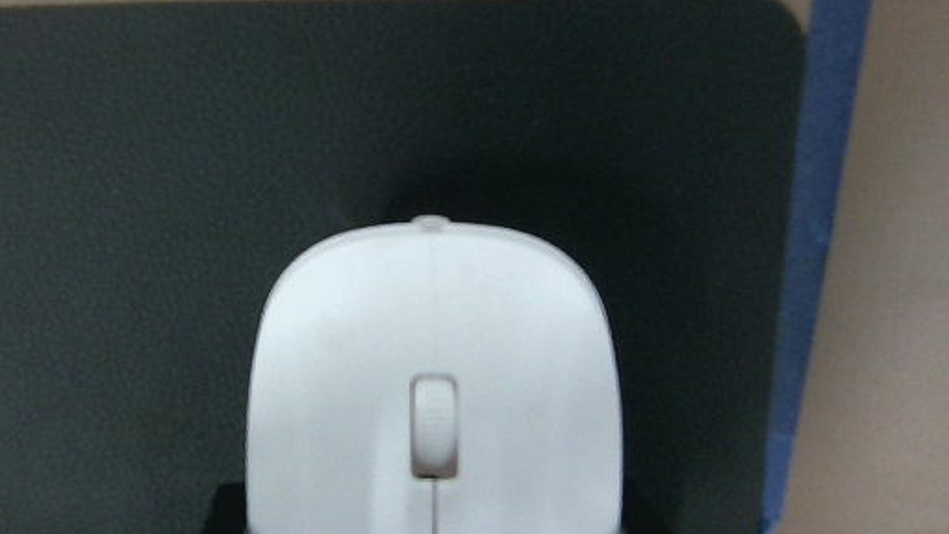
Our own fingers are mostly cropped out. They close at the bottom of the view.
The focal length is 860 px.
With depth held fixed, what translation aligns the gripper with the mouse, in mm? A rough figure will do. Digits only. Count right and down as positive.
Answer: [+0, -24]
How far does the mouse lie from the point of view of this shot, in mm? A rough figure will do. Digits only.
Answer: 134
